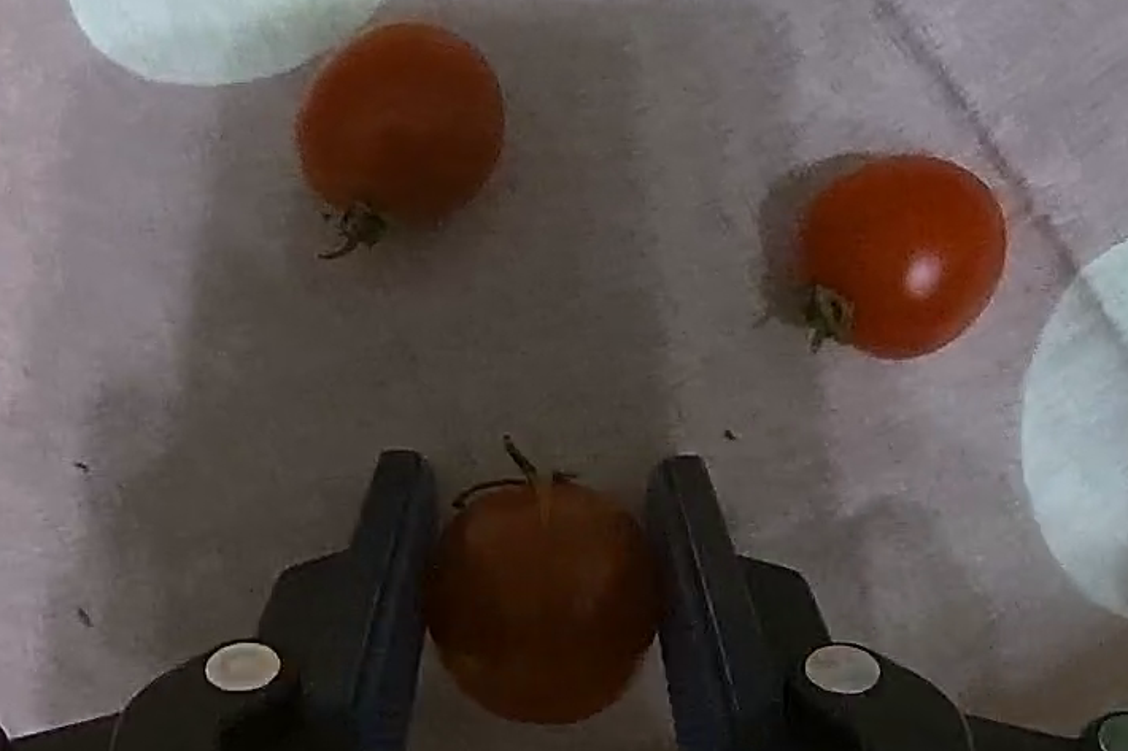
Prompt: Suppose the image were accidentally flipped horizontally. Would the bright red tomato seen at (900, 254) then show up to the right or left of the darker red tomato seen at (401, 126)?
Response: left

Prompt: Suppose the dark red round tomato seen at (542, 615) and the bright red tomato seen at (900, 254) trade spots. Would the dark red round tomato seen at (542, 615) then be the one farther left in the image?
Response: no

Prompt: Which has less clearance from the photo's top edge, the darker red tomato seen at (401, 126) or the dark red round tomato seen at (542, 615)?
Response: the darker red tomato

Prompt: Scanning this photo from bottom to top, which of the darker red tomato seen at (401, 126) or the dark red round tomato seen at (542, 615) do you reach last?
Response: the darker red tomato

